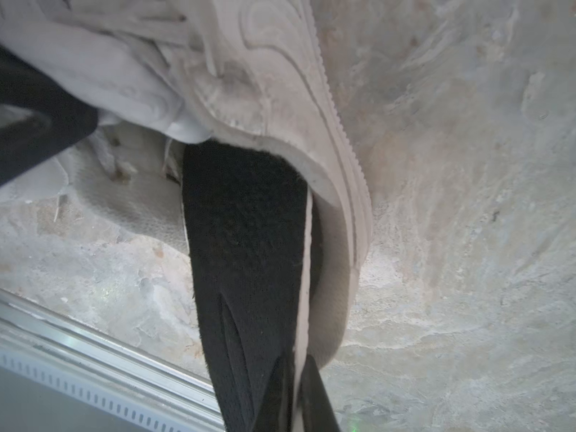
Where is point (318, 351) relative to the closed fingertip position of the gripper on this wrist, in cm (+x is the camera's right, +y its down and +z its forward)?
(1.1, 0.2, 1.5)

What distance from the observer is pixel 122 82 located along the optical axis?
78 millimetres

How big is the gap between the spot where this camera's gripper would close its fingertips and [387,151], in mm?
155

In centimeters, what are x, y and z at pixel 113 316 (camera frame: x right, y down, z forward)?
(-20.4, 11.1, 28.2)

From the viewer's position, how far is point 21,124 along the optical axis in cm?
7.2

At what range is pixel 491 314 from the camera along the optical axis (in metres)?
0.209

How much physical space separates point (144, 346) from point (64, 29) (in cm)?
31.2

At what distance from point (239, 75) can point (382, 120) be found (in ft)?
0.439

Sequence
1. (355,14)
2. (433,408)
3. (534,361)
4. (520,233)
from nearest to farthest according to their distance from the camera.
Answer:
(355,14) < (520,233) < (534,361) < (433,408)

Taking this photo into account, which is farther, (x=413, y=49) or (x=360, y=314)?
(x=360, y=314)

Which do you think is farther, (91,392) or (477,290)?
(91,392)

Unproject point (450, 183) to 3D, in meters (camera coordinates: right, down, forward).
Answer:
(0.124, -0.023, 0.184)

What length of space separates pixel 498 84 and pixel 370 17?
0.308 ft

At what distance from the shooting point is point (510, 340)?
21.4 cm

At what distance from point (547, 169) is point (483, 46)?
9.3 centimetres

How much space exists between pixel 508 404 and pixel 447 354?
88 mm

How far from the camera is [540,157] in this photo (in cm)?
17.0

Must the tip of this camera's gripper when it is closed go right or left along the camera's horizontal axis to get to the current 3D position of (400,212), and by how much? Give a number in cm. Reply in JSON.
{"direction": "right", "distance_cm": 8.9}

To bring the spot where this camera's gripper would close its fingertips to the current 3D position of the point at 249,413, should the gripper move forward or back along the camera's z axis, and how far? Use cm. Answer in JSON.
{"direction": "forward", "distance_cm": 2.2}

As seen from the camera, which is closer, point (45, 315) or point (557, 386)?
point (557, 386)

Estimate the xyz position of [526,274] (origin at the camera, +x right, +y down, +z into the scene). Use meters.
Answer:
(0.198, 0.046, 0.194)

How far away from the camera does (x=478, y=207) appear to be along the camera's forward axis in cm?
18.6

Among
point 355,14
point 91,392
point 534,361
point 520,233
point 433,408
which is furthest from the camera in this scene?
point 91,392

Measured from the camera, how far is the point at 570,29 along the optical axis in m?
0.149

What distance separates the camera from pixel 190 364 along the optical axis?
28.6 cm

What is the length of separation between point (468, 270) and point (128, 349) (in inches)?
14.92

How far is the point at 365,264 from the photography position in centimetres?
21.3
